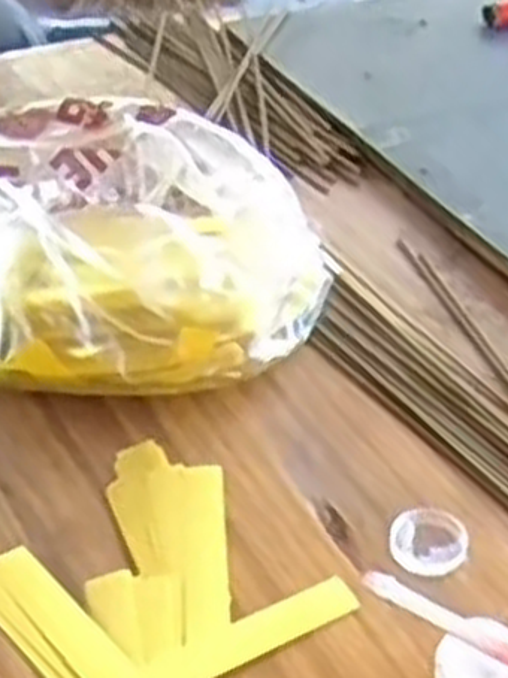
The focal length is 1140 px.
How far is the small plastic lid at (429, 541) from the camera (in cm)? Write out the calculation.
Endpoints: (388, 541), (469, 541)
True size: about 4.1 cm
Size in the image = 469 - 388 = 81 px
Depth = focal length * true size / size in the image = 1140 * 4.1 / 81 = 57.7 cm
